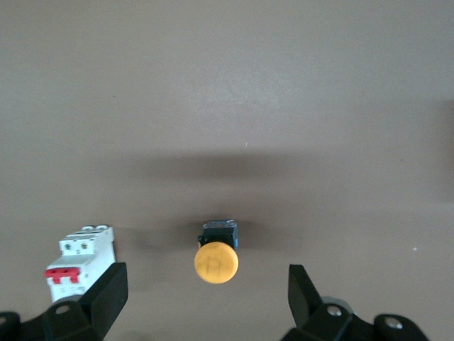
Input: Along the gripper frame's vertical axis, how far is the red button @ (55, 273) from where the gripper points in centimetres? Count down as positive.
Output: +4.7
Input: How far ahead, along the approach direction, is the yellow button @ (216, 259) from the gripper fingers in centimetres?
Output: 7.6
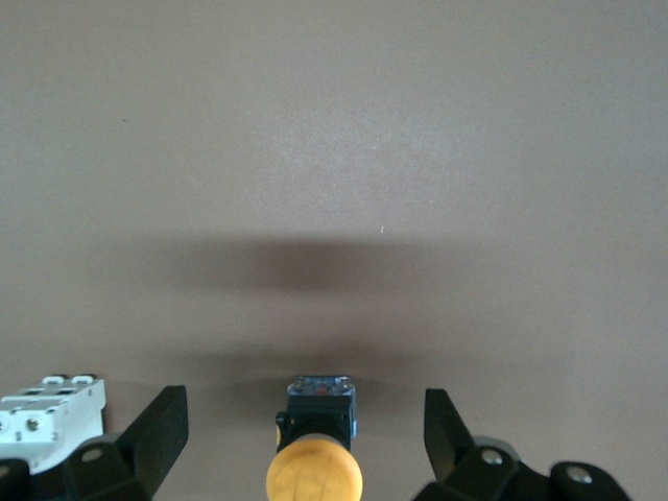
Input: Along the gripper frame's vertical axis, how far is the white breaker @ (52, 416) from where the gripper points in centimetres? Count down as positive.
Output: +2.4
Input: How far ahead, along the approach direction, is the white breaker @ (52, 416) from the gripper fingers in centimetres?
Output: 3.0
